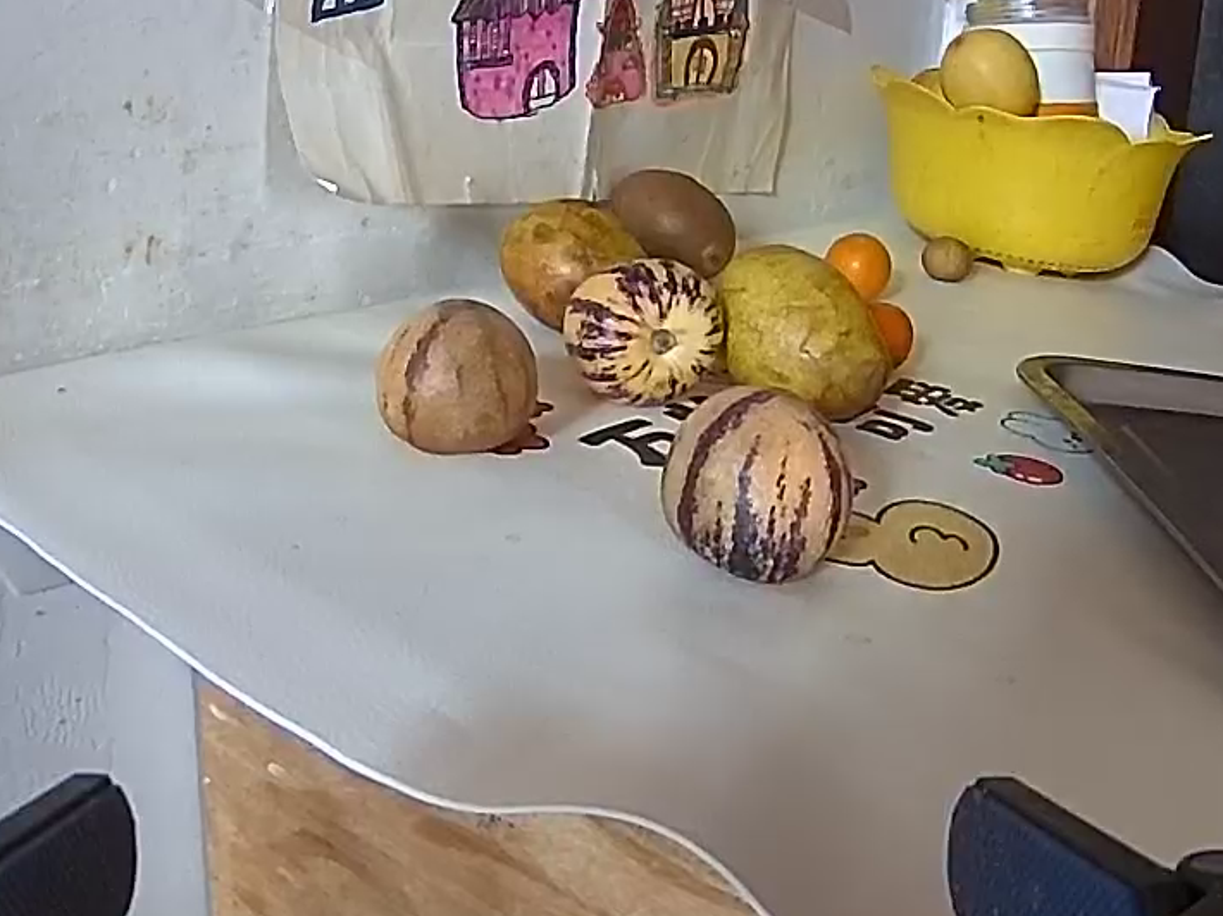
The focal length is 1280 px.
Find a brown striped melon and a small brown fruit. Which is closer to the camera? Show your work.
Brown striped melon: pixel (753, 476), depth ≈ 30.8 cm
Small brown fruit: pixel (457, 376), depth ≈ 36.9 cm
Comparison: 30.8 < 36.9
Closer to the camera: brown striped melon
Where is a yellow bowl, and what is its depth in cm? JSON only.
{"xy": [1022, 188], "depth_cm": 68.4}
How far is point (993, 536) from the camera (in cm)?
36.6
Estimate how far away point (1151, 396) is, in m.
0.504
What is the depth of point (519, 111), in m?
0.555
